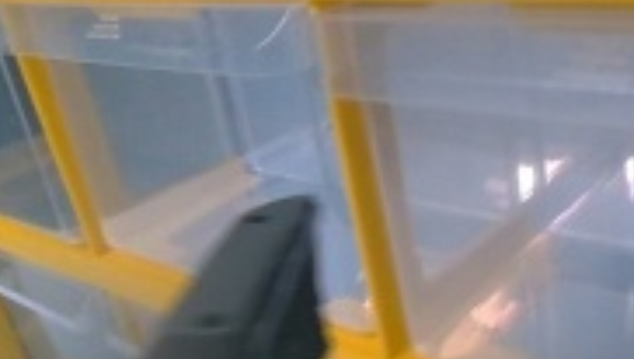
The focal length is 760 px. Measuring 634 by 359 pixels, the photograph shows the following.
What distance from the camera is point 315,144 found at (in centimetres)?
17.4

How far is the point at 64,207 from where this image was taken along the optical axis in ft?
0.851

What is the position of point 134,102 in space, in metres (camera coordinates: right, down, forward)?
(-0.049, -0.021, 0.218)

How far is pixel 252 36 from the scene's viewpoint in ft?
0.511

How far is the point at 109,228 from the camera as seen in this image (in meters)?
0.251

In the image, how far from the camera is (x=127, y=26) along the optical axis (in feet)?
0.604

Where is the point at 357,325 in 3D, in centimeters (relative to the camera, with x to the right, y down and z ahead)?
(1.0, 3.5, 18.1)

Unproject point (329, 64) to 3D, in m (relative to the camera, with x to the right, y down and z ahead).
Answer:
(0.003, -0.022, 0.145)

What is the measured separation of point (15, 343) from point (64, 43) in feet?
0.712

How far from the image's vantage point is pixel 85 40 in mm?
195

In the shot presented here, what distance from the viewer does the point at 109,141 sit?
23.2 centimetres

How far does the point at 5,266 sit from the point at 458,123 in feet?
0.732

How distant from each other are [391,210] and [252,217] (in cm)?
6.0

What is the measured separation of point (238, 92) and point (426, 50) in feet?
0.223

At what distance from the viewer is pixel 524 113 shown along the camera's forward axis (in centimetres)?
12.0

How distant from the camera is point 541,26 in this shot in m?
0.113

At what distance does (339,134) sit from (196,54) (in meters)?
0.037

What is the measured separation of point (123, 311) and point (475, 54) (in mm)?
170
